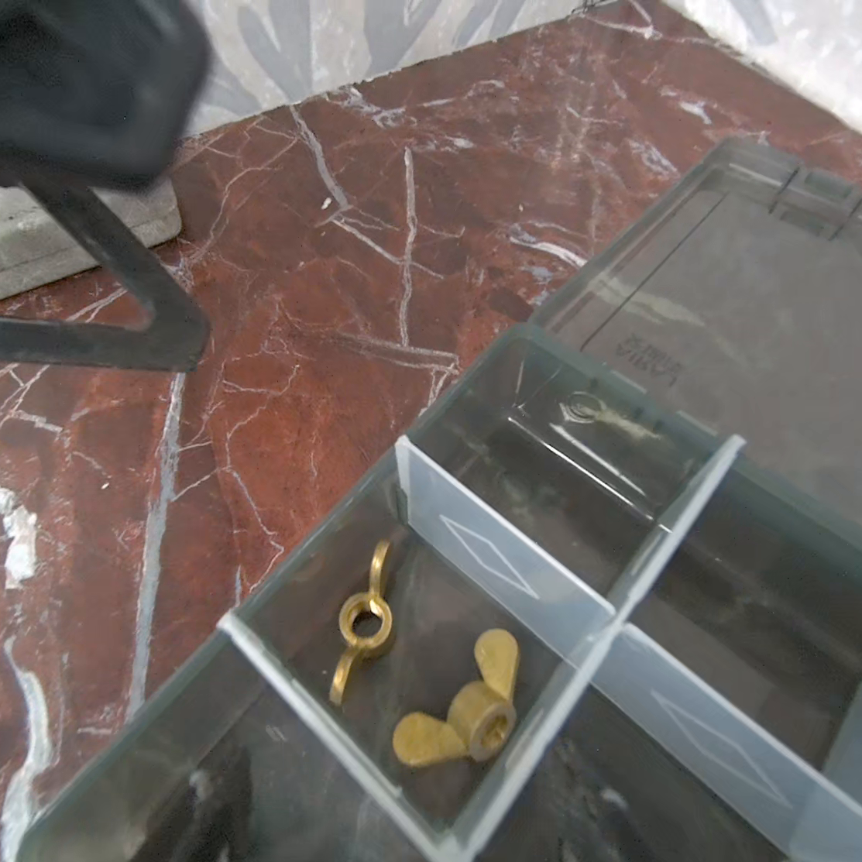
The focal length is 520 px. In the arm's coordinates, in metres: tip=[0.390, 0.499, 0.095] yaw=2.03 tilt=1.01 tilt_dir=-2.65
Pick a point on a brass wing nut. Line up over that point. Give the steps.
Brass wing nut: pixel (431, 740)
Spot straight below the gripper: (387, 774)
Error right in the picture ≈ 0.011 m
Error up in the picture ≈ 0.010 m
Picture right, in the arm's axes = (cos(yaw), sin(yaw)) = (cos(2.03), sin(2.03)) = (-0.443, 0.896)
Picture up, in the arm's axes = (-sin(yaw), cos(yaw)) = (-0.896, -0.443)
Move = error right × picture right + error up × picture up = 0.011 × (-0.443, 0.896) + 0.010 × (-0.896, -0.443) = (-0.014, 0.005) m
Target = tip + move = (0.390, 0.499) + (-0.014, 0.005) = (0.376, 0.504) m
Length of the move = √((-0.014)² + 0.005²) = 0.015 m
Lined up to begin with (within 0.02 m)? 0.015 < 0.02, so yes
